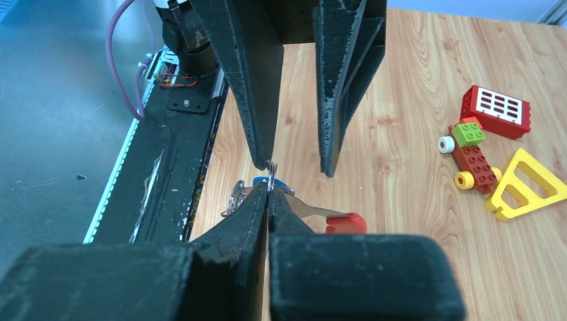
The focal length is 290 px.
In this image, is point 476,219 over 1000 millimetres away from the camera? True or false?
false

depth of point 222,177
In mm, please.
Maybe 437 millimetres.

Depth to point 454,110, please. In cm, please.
Point 454,110 sits about 51.8 centimetres away.

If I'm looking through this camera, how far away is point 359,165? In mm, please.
Its depth is about 457 millimetres.

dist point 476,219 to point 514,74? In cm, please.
Around 34.4 centimetres.

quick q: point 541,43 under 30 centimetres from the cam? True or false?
false

